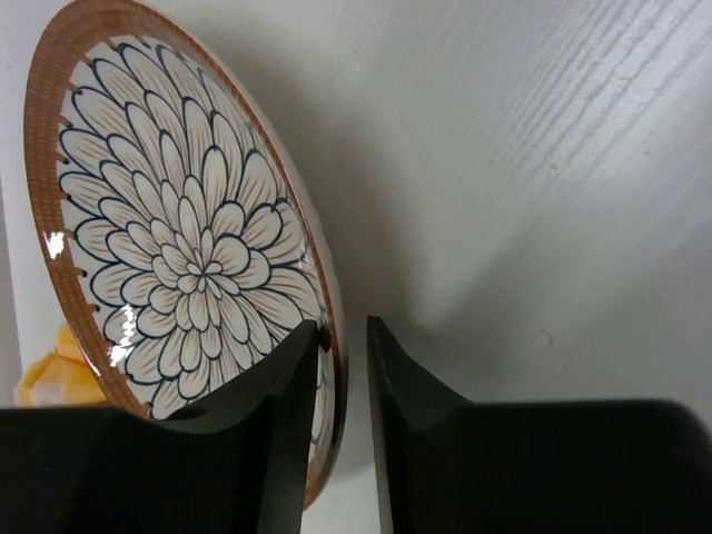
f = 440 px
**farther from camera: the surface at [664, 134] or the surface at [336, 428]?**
surface at [336, 428]

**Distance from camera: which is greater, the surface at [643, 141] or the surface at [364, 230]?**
surface at [364, 230]

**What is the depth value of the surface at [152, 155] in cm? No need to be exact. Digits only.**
19

